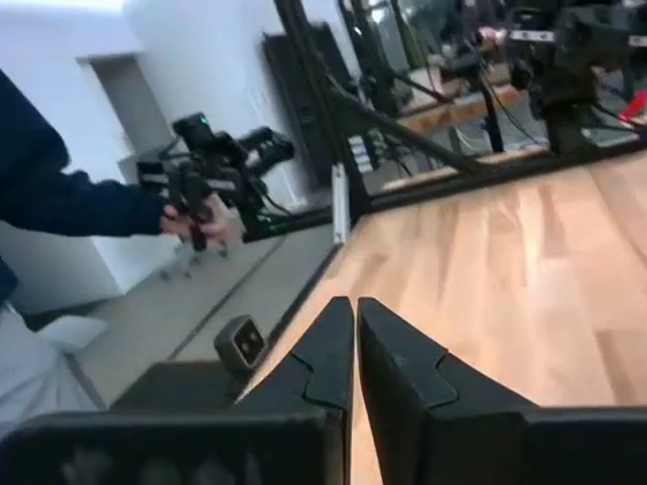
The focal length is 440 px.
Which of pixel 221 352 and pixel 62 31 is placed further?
pixel 62 31

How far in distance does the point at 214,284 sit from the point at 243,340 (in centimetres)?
302.1

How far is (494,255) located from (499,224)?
0.09m

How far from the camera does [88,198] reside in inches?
27.09

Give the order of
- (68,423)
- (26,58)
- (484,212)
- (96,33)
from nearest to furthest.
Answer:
(68,423) → (484,212) → (26,58) → (96,33)

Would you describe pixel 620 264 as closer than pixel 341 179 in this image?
Yes

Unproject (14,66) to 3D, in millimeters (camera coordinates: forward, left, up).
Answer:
(3494, 2508, 1425)

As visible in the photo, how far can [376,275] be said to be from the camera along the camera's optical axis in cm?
58.7

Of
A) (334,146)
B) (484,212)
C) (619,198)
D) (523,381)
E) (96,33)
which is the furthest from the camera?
(96,33)

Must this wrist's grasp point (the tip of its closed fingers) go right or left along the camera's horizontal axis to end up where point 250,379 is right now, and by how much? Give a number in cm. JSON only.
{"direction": "left", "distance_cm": 8.8}

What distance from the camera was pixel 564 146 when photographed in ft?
2.23

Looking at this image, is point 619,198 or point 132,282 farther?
point 132,282

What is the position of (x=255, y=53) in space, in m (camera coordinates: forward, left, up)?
(4.582, 0.718, 1.993)

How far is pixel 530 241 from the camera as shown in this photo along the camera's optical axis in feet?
1.71

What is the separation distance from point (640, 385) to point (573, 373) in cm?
4.1

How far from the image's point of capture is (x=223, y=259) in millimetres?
3969

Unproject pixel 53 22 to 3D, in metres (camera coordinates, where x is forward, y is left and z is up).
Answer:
(3.870, 2.427, 1.978)

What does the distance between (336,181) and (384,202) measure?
0.330 ft

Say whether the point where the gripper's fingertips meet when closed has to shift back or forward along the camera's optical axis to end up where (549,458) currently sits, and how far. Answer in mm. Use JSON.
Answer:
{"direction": "back", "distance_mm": 73}

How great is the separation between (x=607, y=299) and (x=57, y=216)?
2.375 feet

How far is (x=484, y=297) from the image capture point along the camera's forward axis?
44.9 cm

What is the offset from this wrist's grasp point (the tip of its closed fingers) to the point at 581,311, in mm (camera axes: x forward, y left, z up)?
(268, -213, -42)

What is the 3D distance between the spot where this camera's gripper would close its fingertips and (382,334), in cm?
2.6

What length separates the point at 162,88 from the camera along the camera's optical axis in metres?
4.71

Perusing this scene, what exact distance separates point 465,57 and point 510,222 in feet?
5.15

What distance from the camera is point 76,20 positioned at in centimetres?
407.9

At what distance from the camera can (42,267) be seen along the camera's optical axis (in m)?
3.99
